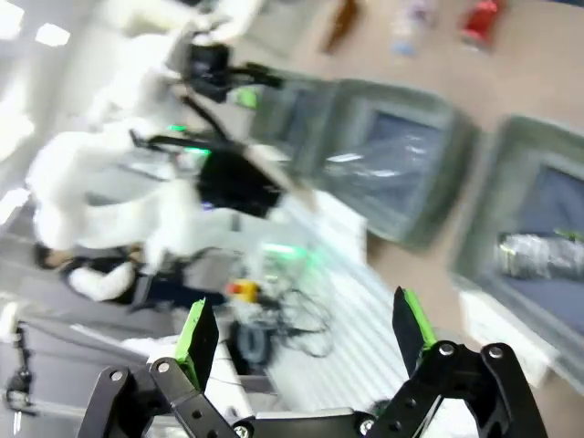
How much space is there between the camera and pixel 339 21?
0.778 m

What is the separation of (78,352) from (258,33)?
346.2 centimetres

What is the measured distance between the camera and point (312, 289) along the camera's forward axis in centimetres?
89.9

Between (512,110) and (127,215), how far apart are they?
0.847 meters

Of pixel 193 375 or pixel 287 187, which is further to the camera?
pixel 287 187

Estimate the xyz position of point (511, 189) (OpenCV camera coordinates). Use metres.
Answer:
(0.282, -0.046, 0.364)

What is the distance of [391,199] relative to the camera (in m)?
0.569

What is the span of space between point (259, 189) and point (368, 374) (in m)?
1.622

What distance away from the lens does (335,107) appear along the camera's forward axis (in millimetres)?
623

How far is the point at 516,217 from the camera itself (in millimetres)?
369

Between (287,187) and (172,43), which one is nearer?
(172,43)

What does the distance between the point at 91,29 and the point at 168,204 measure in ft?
18.036

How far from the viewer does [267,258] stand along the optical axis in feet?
3.227

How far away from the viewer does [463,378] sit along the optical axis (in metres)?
0.091

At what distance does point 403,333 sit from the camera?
0.126 metres

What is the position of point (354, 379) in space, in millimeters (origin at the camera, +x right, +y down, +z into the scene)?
(145, 359, 714)

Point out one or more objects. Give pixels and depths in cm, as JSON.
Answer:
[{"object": "dark can", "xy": [543, 255], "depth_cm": 32.1}, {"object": "basket", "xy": [487, 196], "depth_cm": 36.7}, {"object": "red can", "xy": [480, 19], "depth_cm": 43.0}]

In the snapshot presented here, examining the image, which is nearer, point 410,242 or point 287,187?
point 410,242
